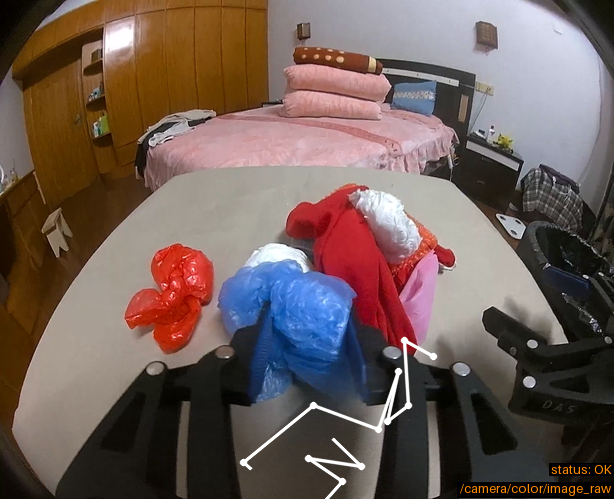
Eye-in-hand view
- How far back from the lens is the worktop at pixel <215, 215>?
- Approx. 288 millimetres
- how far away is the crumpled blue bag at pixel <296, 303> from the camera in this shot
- Approx. 106 millimetres
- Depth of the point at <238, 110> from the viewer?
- Approx. 2820 millimetres
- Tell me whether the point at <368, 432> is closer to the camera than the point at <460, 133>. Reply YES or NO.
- YES
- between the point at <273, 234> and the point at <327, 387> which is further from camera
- The point at <273, 234>
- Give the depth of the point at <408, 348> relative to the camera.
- Approx. 125 millimetres
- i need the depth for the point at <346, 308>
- Approx. 105 millimetres
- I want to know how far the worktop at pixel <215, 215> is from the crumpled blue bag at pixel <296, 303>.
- Approx. 227 millimetres
